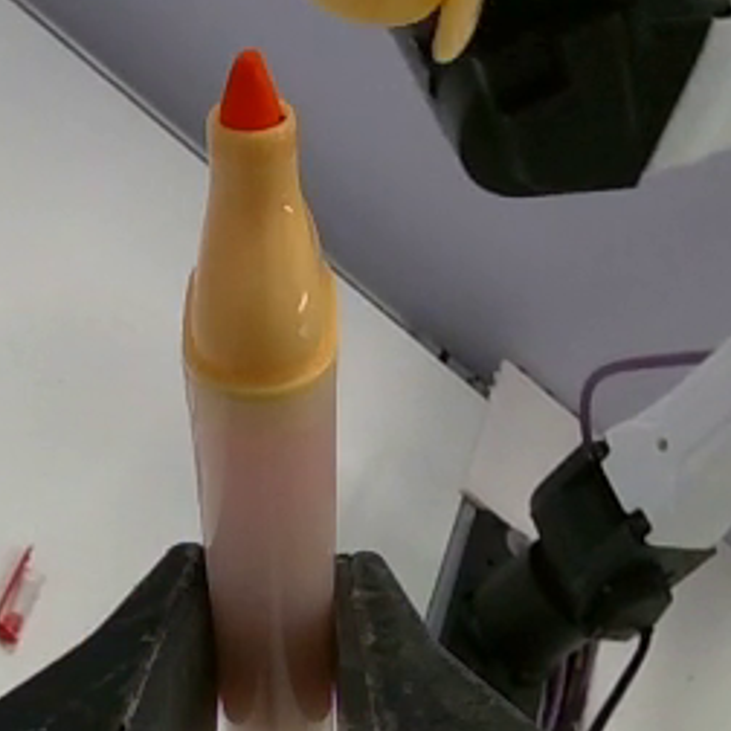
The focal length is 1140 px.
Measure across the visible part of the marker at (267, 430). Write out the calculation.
Real span ≈ 1.4 cm
Opposite edges: (192, 430), (335, 430)
Span in pixels = 335 - 192 = 143 px
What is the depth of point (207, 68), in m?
0.847
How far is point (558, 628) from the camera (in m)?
0.620
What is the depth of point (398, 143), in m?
0.837
